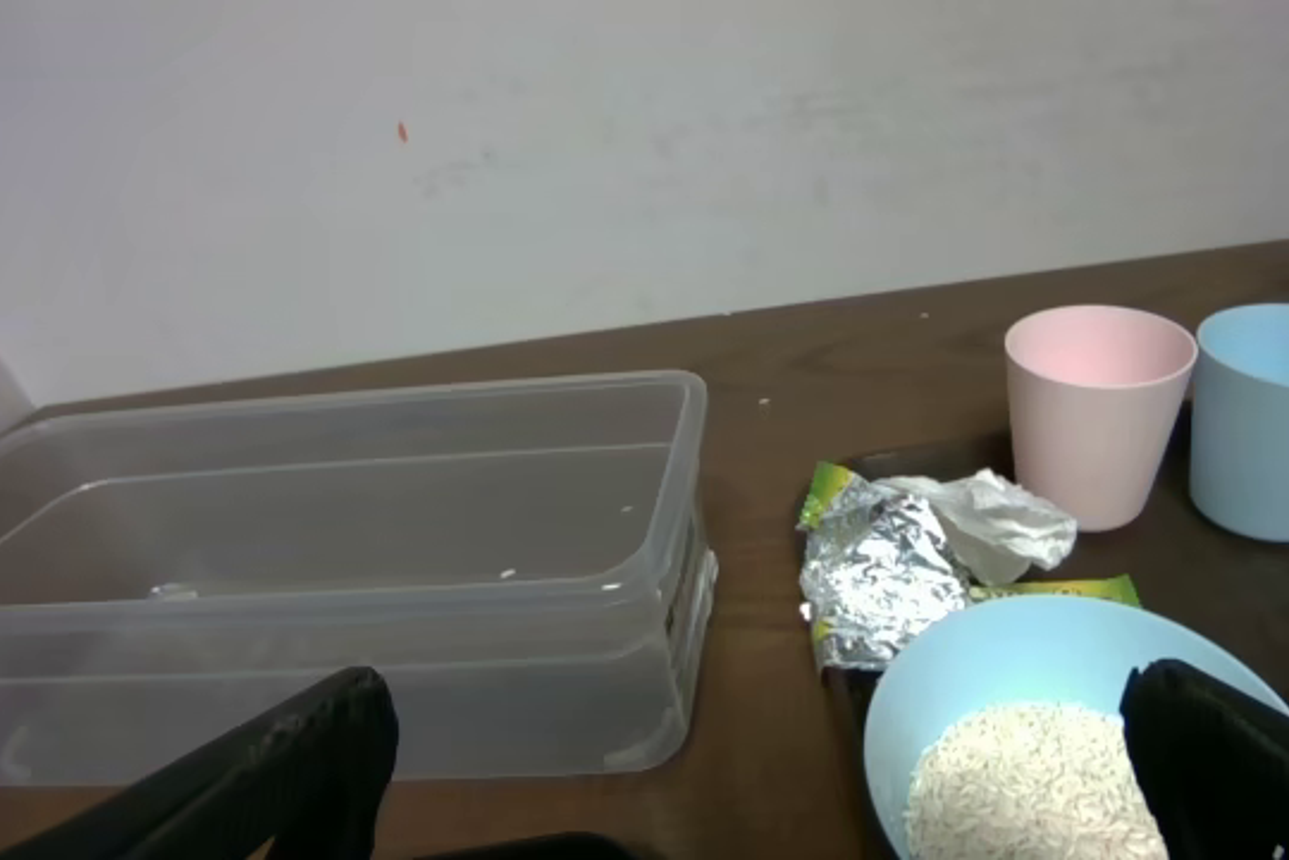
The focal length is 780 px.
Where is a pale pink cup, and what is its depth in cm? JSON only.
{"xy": [1099, 359], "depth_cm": 35.6}
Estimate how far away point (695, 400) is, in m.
0.30
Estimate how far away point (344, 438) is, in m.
0.35
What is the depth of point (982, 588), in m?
0.32
